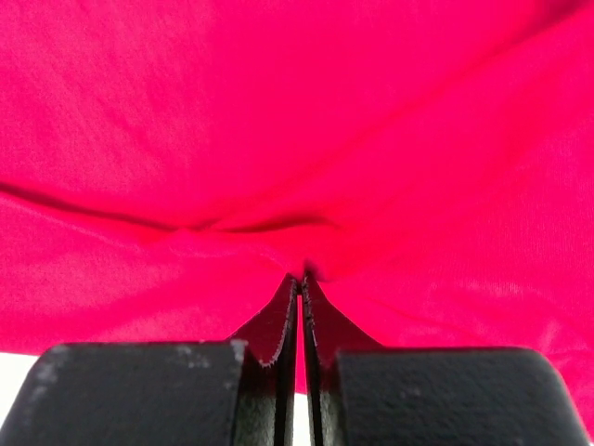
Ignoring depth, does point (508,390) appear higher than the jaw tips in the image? No
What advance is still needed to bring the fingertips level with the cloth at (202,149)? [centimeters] 4.8 centimeters
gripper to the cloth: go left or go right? Left
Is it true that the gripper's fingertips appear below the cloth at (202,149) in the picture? Yes
